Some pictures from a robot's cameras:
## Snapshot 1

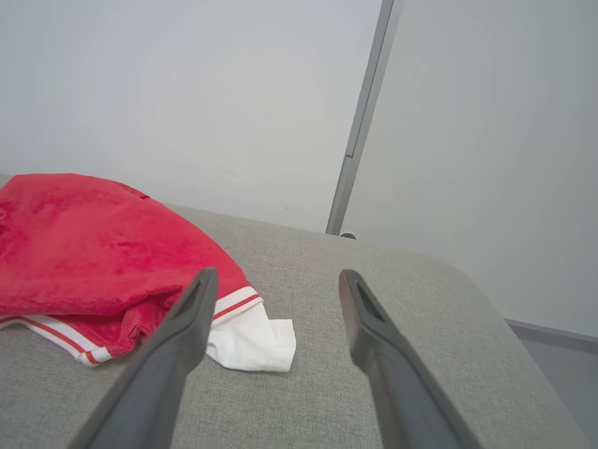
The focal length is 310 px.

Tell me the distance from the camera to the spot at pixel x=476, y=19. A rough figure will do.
~56 centimeters

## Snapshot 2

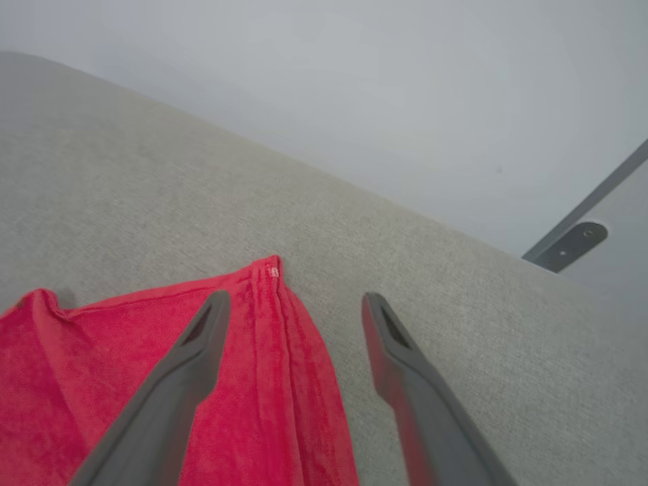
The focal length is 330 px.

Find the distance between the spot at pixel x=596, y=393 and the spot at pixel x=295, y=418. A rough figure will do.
~22 centimeters

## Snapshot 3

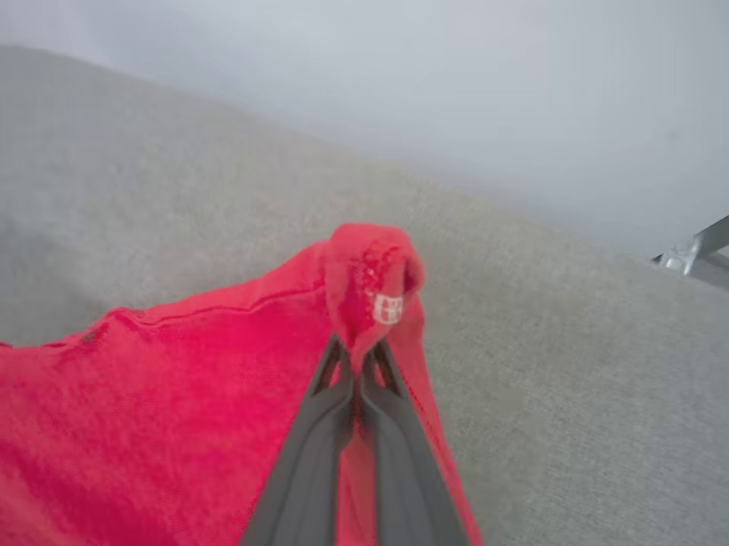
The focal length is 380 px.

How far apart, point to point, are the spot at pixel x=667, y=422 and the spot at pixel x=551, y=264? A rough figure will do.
~12 centimeters

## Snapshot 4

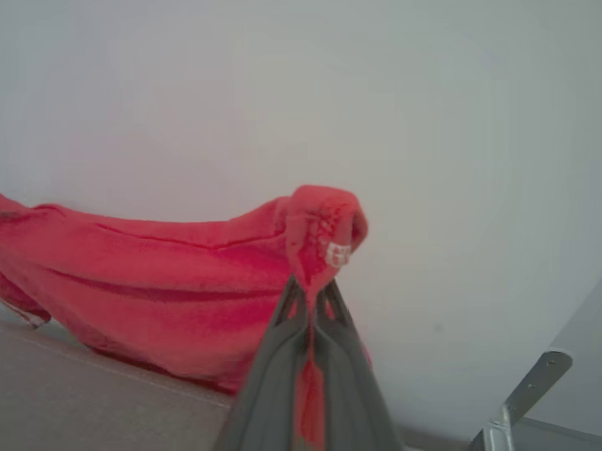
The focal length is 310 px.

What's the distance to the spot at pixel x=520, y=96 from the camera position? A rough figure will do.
~18 centimeters

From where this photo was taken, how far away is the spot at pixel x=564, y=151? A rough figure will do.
~19 centimeters

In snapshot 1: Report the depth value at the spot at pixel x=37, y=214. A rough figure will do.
~32 centimeters

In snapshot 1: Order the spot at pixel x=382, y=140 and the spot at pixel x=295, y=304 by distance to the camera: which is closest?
the spot at pixel x=295, y=304

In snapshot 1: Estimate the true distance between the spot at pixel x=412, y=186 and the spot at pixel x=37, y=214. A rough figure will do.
~67 centimeters

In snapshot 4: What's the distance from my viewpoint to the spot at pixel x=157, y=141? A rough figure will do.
~26 centimeters

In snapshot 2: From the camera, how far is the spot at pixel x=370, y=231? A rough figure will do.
~31 centimeters

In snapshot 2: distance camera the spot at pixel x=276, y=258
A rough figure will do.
~26 centimeters

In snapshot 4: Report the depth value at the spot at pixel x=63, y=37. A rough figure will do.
~22 centimeters

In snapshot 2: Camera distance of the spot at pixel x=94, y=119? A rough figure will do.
~35 centimeters

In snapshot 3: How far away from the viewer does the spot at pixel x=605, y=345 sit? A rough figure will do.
~25 centimeters

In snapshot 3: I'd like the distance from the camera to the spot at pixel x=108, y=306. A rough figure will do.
~25 centimeters

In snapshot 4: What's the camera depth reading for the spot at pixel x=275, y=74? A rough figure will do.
~20 centimeters

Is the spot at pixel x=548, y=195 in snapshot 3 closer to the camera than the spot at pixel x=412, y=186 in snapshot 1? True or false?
true

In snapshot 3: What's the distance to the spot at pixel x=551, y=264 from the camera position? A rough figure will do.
~28 centimeters

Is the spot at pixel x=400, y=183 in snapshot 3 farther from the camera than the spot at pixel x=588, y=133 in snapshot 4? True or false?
true

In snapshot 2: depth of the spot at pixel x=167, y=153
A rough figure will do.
~33 centimeters

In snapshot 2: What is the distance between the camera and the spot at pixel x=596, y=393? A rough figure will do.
~25 centimeters

